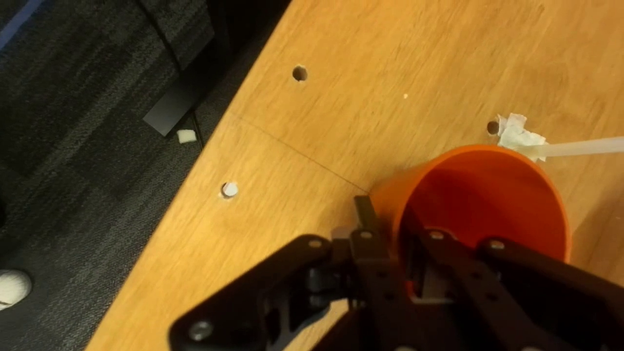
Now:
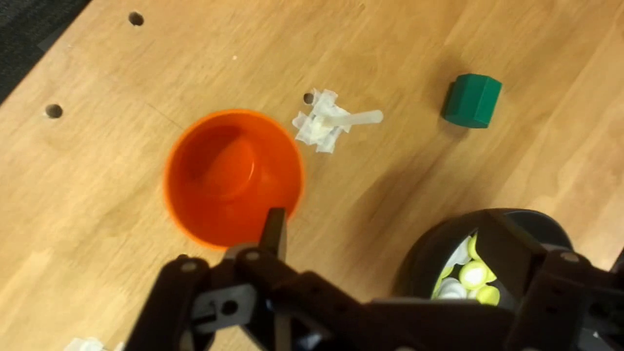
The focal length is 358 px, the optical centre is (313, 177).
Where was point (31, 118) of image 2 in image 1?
[207, 201]
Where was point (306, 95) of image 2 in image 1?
[490, 125]
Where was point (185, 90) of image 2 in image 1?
[357, 143]
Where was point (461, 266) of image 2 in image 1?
out of view
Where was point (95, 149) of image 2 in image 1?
[272, 225]
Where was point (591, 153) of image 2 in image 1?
out of view
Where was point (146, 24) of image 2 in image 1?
[310, 77]
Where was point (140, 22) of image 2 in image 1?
[304, 76]
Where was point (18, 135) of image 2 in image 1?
[196, 222]
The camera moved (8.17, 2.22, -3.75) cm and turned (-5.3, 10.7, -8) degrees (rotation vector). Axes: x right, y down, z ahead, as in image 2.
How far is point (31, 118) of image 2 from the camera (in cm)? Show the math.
In image 1: (207, 201)
Lens distortion: small
Without the rotation = (207, 201) rotated by (5.3, -10.7, 8) degrees = (129, 147)
Shift in x = 129 − 31 = 98 px
Pixels from centre = 129 − 313 = -184 px
Depth = (focal length × move right − pixels from centre × move ahead) ÷ shift = (358 × 8.17 − (-184) × (-3.75)) ÷ 98 = (2924.86 − 690) ÷ 98 = 2234.86 ÷ 98 = 22.8 cm
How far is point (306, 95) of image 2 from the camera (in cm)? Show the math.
In image 1: (490, 125)
Lens distortion: small
Without the rotation = (490, 125) rotated by (5.3, -10.7, 8) degrees = (422, 115)
Shift in x = 422 − 306 = 116 px
Pixels from centre = 422 − 313 = 109 px
Depth = (focal length × move right − pixels from centre × move ahead) ÷ shift = (358 × 8.17 − 109 × (-3.75)) ÷ 116 = (2924.86 − (-408.75)) ÷ 116 = 3333.61 ÷ 116 = 28.7 cm
